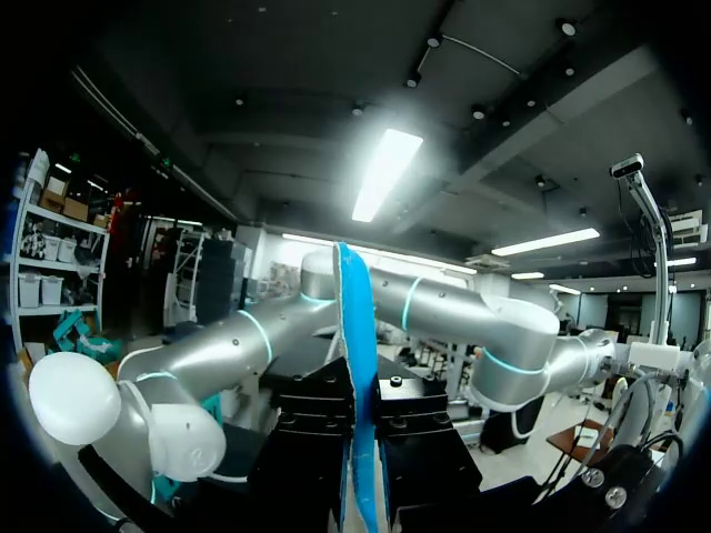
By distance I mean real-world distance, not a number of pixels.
the spot at (446, 174) ↔ the spot at (200, 148) distance ... 3.39 m
depth at the spot at (447, 260) ... 4.83 m
proximity winner the spot at (200, 148) vs the spot at (227, 157) ... The spot at (200, 148)
real distance the spot at (396, 90) to the spot at (227, 157) ... 2.84 m
the spot at (268, 243) distance from lens ... 4.91 m
the spot at (181, 174)/the spot at (396, 90) farther from lens ... The spot at (181, 174)
